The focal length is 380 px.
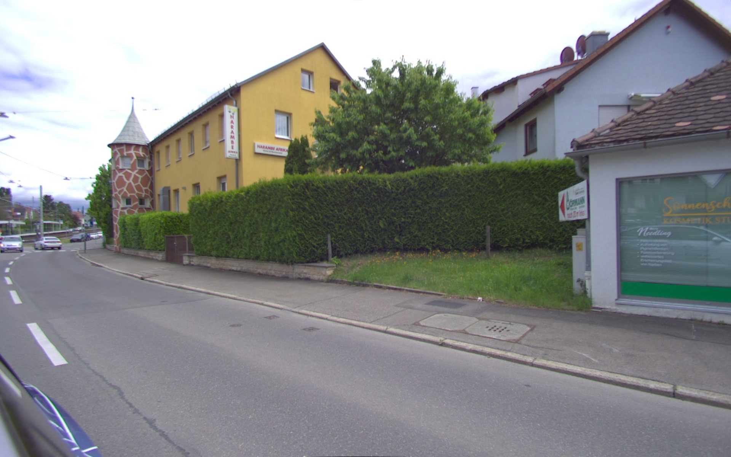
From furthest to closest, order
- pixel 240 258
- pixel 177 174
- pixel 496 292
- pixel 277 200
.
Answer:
pixel 177 174 → pixel 240 258 → pixel 277 200 → pixel 496 292

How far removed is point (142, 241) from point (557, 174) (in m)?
22.8

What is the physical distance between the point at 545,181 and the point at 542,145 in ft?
20.7

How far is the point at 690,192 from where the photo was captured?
557 cm

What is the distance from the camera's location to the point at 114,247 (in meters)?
33.6

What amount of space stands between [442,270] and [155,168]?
91.6 feet

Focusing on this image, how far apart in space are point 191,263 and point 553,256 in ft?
46.9

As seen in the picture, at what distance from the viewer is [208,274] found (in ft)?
46.0

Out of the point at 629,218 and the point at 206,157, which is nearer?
the point at 629,218

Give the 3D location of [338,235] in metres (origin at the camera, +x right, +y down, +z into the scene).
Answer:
(-0.61, 0.23, 10.88)

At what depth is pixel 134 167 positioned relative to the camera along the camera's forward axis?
96.1 ft

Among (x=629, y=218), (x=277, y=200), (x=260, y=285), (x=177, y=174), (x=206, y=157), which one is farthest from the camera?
(x=177, y=174)

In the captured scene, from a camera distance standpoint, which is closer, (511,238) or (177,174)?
(511,238)

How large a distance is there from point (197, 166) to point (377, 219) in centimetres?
1673

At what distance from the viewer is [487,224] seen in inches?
416

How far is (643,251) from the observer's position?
583 cm

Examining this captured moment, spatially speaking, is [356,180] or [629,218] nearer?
[629,218]

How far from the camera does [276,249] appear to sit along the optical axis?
11638 millimetres

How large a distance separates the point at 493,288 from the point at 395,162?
17.8 feet

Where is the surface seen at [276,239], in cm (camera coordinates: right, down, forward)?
(-247, 35, 1132)

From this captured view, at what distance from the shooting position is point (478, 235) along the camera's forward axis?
34.9 ft

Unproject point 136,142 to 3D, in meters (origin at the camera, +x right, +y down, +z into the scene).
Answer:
(-17.36, -6.42, 29.53)

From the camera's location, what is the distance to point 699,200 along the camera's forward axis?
550 centimetres
